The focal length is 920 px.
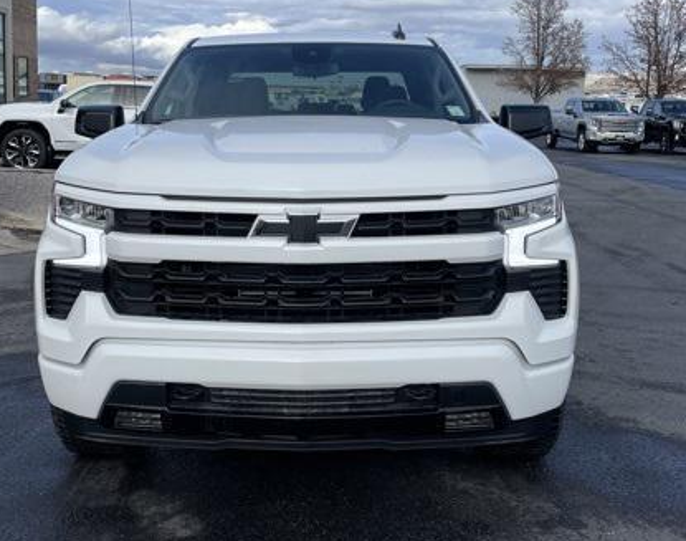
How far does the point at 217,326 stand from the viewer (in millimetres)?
3116

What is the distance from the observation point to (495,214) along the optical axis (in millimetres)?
3250

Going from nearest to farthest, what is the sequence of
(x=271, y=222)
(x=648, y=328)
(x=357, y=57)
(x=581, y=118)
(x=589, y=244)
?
1. (x=271, y=222)
2. (x=357, y=57)
3. (x=648, y=328)
4. (x=589, y=244)
5. (x=581, y=118)

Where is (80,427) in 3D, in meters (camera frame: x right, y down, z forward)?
(-0.95, 0.57, 3.32)

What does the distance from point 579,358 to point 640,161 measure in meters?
23.7

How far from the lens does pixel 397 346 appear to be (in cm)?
312

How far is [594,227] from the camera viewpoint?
40.4ft

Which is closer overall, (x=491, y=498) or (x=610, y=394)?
(x=491, y=498)

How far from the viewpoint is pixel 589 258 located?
969cm

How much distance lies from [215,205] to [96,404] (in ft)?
2.69

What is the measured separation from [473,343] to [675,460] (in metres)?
1.63

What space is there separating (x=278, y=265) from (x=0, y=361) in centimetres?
308

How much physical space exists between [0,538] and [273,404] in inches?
45.7

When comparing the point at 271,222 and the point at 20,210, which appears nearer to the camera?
the point at 271,222

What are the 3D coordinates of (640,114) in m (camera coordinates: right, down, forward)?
(10.55, -5.54, 33.10)

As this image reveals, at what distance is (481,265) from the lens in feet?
10.6

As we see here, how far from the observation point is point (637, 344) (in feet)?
20.6

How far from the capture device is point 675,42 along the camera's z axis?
5116 centimetres

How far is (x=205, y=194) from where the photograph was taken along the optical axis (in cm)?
312

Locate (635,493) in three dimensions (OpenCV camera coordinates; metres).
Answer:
(1.19, 0.91, 3.89)

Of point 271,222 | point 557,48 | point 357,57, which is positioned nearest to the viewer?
point 271,222

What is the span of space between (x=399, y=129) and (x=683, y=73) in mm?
53262

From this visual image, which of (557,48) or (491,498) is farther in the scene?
(557,48)
